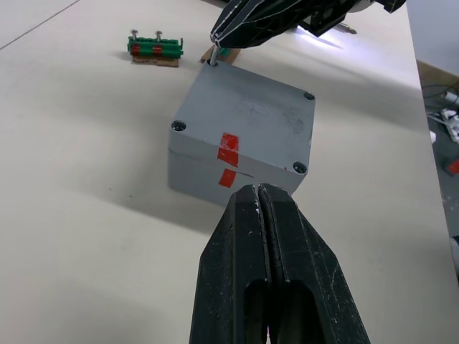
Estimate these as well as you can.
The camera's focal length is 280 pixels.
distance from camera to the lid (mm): 148
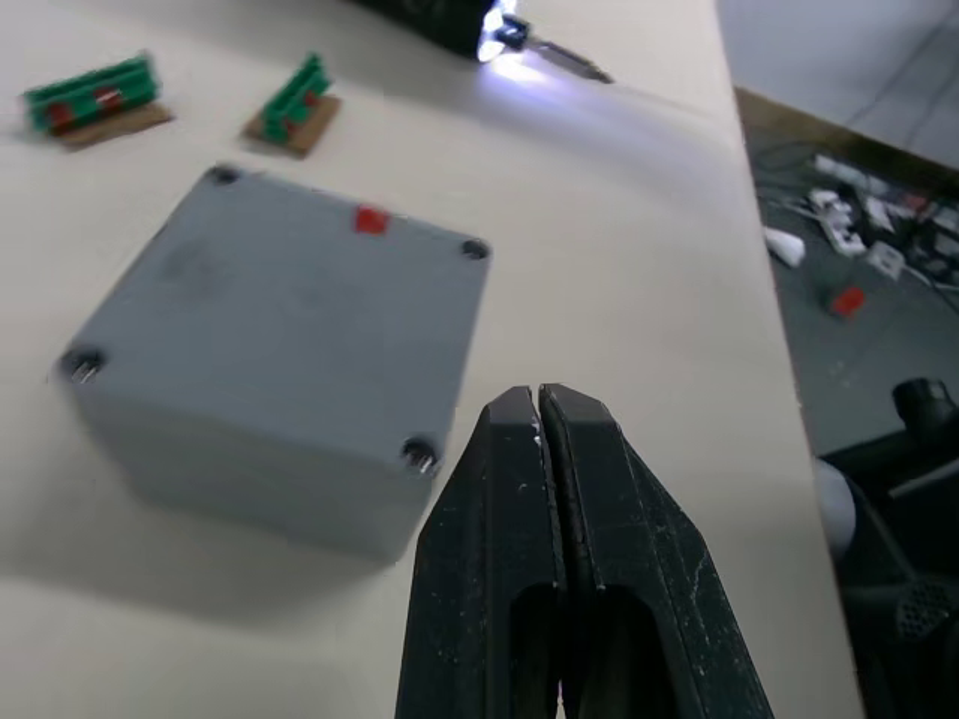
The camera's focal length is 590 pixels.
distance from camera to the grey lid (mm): 126
